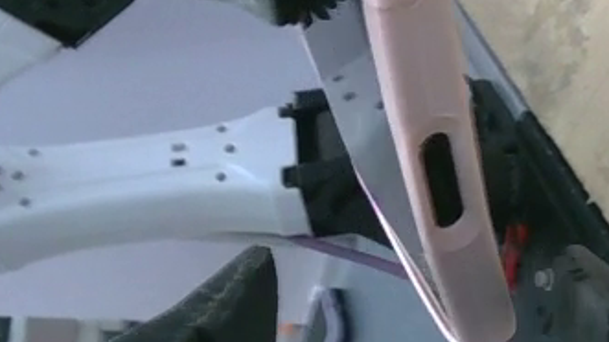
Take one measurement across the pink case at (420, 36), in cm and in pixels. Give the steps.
True size ≈ 1.1 cm
Edge pixels: (373, 44), (458, 30)
Size in pixels = √((458 − 373)² + (44 − 30)²) = 86 px
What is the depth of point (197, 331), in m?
0.102
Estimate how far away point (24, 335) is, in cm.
120.5
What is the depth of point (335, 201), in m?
0.451
